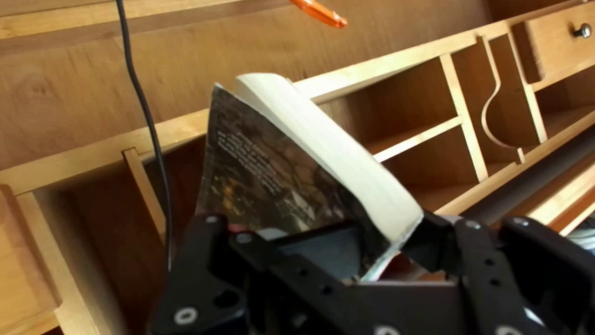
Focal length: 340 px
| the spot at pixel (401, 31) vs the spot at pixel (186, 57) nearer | spot at pixel (186, 57) |
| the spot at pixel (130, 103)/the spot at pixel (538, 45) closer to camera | spot at pixel (130, 103) |
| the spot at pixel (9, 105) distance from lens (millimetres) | 325 |
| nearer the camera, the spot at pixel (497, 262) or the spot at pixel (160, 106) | spot at pixel (497, 262) |
